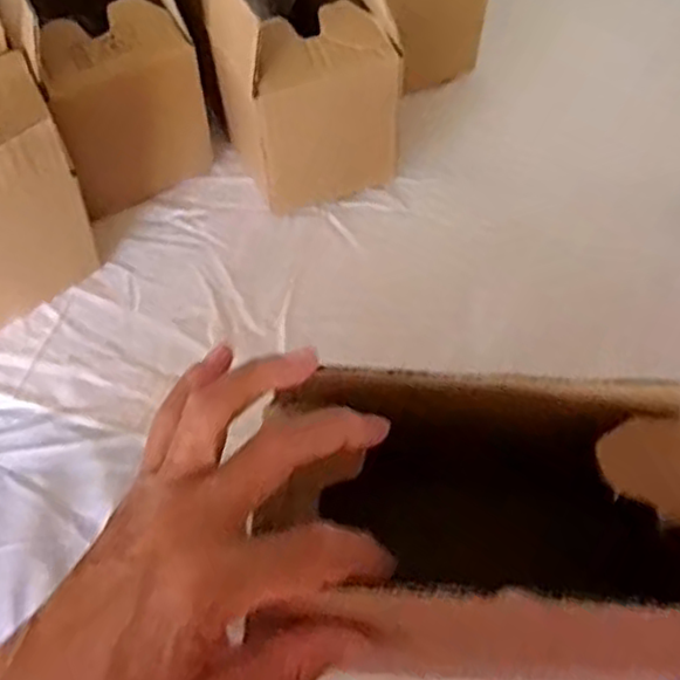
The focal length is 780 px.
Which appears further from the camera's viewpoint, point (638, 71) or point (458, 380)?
point (638, 71)

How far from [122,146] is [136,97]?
38 millimetres

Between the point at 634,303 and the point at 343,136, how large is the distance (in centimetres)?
22.7

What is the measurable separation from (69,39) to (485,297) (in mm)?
315

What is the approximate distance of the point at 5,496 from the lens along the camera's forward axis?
458mm

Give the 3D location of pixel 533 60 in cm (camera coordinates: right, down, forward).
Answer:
(16.5, -23.8, 63.8)

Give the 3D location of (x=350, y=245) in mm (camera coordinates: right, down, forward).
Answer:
(7, -67, 535)

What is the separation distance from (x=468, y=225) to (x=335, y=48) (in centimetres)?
17.3

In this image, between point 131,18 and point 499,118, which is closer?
point 131,18

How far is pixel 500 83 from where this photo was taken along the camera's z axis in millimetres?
625

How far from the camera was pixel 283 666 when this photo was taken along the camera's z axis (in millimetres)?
278

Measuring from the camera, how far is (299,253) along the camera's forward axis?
0.53 metres

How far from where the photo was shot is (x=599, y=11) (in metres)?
0.66

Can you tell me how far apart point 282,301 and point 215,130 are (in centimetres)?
14.3

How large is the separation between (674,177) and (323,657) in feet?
1.53

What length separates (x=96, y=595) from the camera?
275 mm

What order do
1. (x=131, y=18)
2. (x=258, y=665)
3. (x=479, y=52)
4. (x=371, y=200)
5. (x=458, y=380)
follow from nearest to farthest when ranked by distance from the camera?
1. (x=258, y=665)
2. (x=458, y=380)
3. (x=131, y=18)
4. (x=371, y=200)
5. (x=479, y=52)

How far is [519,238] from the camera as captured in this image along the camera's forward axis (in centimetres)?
56.2

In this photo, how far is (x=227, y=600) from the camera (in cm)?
26.1

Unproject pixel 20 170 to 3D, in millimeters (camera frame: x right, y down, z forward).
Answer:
(-164, -87, 388)

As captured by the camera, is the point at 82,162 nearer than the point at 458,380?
No

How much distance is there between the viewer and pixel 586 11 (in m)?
0.66

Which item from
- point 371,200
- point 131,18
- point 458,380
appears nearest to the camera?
point 458,380
